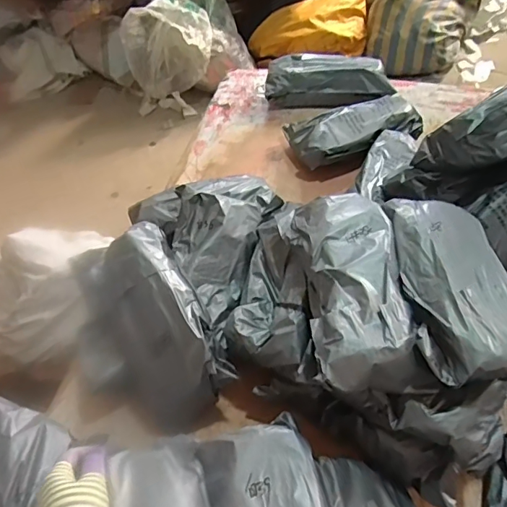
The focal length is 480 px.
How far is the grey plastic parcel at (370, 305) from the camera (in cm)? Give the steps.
Edge pixels: (323, 196), (385, 392)
Physical span ≈ 24.9 cm
Span in pixels = √((385 − 323)² + (392 − 196)²) = 206 px
Depth = focal length × physical span / span in pixels = 480 × 24.9 / 206 = 58.0 cm
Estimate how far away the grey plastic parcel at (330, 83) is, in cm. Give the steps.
Edge pixels: (265, 86), (394, 87)
Physical span ≈ 30.1 cm
Span in pixels = √((394 − 265)² + (87 − 86)²) = 129 px
Depth = focal length × physical span / span in pixels = 480 × 30.1 / 129 = 112.0 cm
